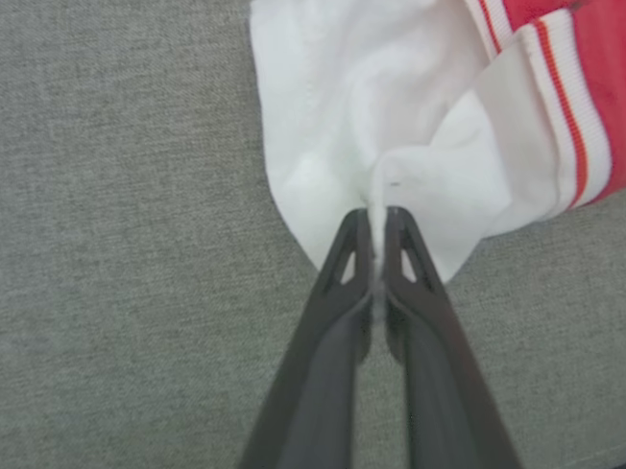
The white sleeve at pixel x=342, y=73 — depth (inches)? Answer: 5.1
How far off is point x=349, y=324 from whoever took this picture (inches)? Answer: 3.0
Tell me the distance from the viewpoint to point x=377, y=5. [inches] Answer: 5.0
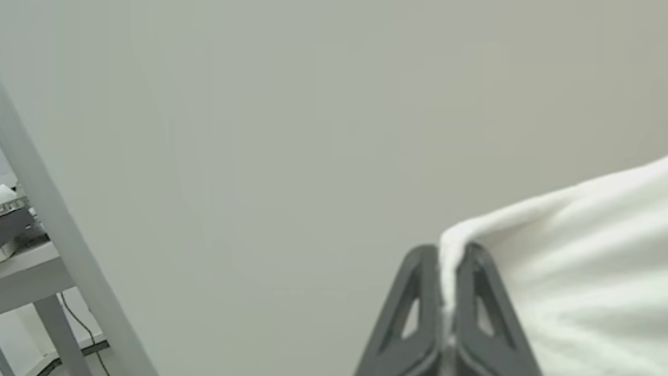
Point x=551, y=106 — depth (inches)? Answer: 19.5
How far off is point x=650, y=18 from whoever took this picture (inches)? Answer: 18.6
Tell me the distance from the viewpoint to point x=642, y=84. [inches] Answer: 19.1
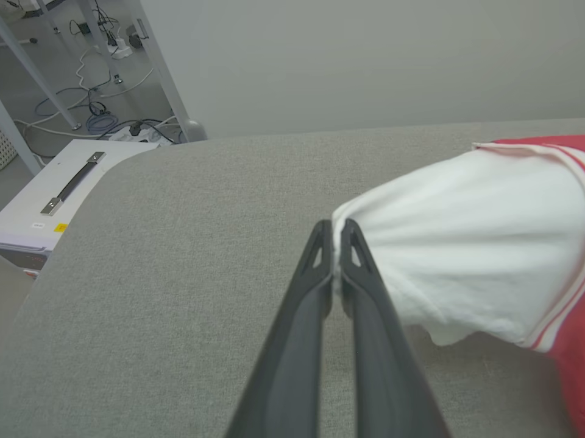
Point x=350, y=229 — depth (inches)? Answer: 3.7
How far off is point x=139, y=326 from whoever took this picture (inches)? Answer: 11.0
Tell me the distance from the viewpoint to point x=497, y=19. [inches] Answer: 18.6
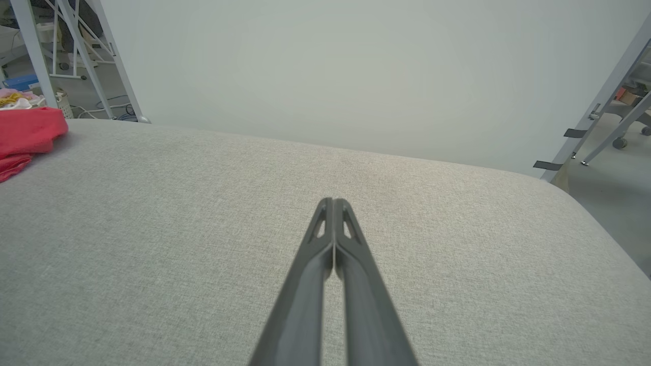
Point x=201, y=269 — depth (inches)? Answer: 9.3
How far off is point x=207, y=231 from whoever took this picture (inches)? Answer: 10.7
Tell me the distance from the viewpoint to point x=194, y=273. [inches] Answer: 9.2
